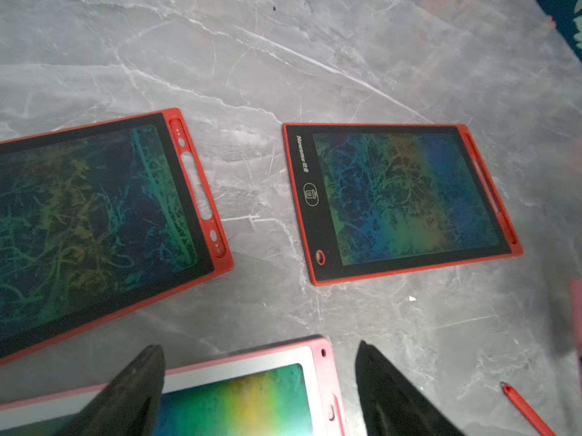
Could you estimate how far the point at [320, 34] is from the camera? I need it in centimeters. approx. 30 cm
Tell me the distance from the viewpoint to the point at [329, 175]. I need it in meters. approx. 0.23 m
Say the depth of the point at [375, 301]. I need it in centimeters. approx. 21 cm
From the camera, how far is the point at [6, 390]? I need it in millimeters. approx. 124 mm
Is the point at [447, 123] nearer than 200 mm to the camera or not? nope
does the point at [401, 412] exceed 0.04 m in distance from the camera yep
